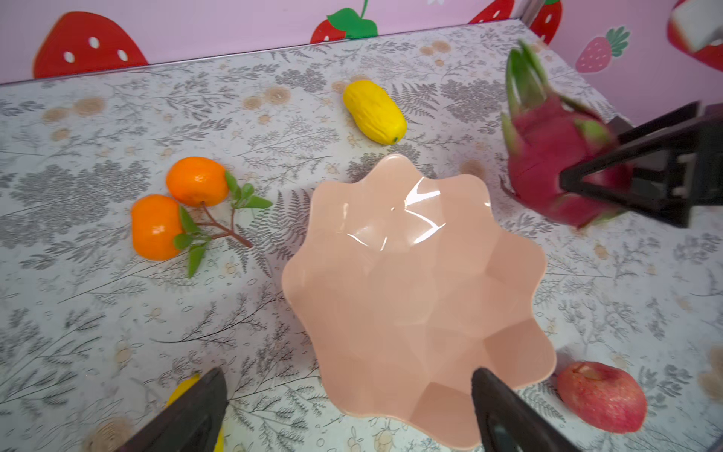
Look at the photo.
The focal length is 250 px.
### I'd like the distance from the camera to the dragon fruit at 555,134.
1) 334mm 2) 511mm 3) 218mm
3) 218mm

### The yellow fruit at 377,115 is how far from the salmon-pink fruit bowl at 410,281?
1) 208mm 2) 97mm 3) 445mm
1) 208mm

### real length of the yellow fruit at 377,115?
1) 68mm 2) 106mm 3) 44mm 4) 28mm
2) 106mm

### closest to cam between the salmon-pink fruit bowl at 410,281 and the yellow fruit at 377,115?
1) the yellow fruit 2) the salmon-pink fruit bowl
2) the salmon-pink fruit bowl

